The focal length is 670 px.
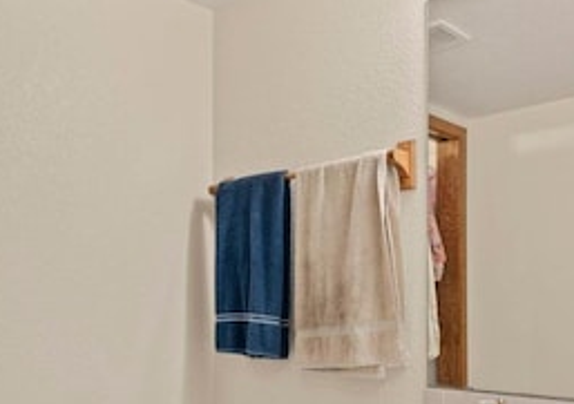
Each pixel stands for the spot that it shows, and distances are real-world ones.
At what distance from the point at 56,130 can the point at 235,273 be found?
0.69 metres

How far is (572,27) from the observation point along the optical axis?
5.87ft

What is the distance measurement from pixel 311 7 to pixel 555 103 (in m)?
0.74

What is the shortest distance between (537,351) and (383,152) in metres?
0.61

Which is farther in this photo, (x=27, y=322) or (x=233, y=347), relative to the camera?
(x=233, y=347)

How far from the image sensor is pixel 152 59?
2175 millimetres

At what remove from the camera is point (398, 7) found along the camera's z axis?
199cm

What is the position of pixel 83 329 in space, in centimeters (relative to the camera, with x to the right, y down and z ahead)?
(-58, 36, 184)

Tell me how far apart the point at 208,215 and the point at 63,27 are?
2.46 feet

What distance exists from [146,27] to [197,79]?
248 mm

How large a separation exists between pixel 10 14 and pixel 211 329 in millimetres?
1142

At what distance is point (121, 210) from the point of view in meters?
2.00

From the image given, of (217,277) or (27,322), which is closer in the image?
(27,322)

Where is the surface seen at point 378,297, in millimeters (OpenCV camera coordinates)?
(231, 260, 1856)

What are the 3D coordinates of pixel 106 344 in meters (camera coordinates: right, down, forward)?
(-0.53, 0.42, 1.90)

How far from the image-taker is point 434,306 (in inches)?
72.4

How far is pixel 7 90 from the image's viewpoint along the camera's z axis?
5.72 ft

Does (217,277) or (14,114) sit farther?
(217,277)

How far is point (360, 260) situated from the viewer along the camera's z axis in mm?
1888

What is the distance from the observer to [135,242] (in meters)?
2.03

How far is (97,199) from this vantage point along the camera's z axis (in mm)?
1927
